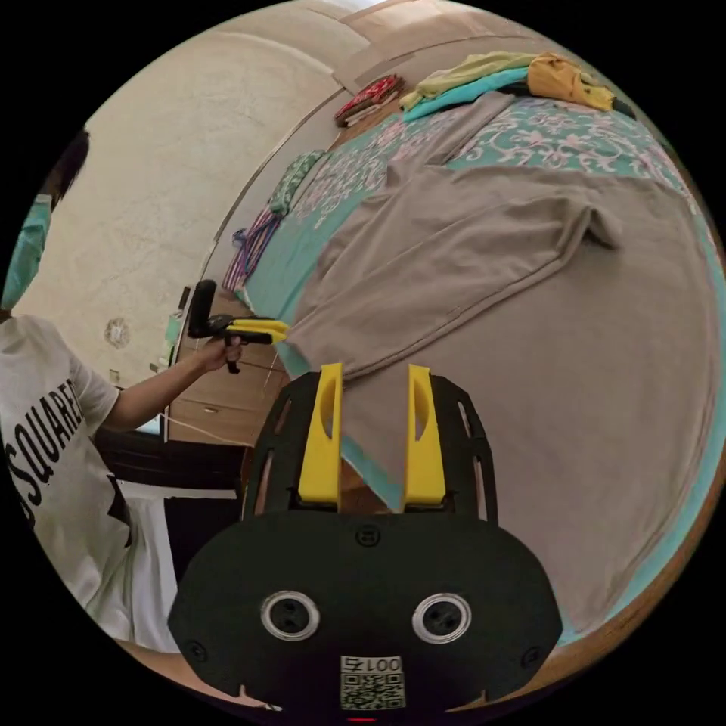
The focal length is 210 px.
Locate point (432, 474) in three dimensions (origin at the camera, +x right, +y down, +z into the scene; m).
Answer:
(0.023, 0.035, 0.065)

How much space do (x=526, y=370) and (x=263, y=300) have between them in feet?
2.95

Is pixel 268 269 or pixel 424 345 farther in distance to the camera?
pixel 268 269

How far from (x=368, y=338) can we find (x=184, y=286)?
165.1 centimetres

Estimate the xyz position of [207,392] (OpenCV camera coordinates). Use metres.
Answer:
(-1.062, 0.144, 1.204)

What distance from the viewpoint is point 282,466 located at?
67 mm

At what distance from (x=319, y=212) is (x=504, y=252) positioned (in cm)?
71.7

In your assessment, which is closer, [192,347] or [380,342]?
[380,342]

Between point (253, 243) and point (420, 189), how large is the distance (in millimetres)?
1442

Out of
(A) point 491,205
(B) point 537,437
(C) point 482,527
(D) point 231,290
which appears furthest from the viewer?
(D) point 231,290

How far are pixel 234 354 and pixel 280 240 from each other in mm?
856

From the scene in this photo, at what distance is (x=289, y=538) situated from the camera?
4.3 cm

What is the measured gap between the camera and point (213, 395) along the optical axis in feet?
4.07

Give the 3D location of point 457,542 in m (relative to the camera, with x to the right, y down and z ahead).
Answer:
(0.024, 0.044, 0.041)

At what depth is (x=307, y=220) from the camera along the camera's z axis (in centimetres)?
72.5

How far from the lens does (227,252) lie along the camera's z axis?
1.23 meters

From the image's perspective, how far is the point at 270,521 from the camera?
0.05m

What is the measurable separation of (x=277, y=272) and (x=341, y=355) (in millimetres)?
653

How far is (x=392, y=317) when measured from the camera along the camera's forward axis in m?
0.28

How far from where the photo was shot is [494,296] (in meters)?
0.19

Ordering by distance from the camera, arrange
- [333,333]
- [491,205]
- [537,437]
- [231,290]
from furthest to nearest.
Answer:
[231,290], [333,333], [491,205], [537,437]

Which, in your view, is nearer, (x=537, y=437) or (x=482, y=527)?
(x=482, y=527)

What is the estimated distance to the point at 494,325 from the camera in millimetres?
184
